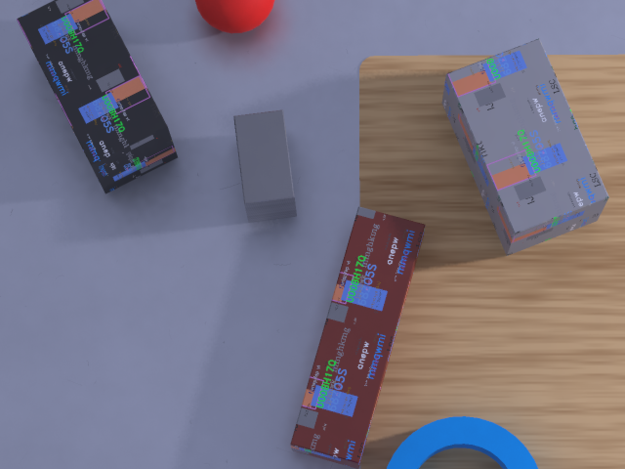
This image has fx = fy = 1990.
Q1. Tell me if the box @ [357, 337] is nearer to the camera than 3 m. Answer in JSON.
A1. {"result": true}

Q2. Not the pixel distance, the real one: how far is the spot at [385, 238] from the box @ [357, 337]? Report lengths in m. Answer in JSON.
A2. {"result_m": 0.07}

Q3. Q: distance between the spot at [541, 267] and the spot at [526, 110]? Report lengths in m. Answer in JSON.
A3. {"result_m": 0.12}

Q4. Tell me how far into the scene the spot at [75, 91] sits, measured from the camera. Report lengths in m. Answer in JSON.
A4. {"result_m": 1.42}

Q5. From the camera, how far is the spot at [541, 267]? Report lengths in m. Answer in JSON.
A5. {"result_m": 1.47}

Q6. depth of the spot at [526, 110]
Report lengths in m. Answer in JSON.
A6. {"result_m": 1.42}

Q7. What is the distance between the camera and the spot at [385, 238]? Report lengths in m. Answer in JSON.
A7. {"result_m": 1.43}

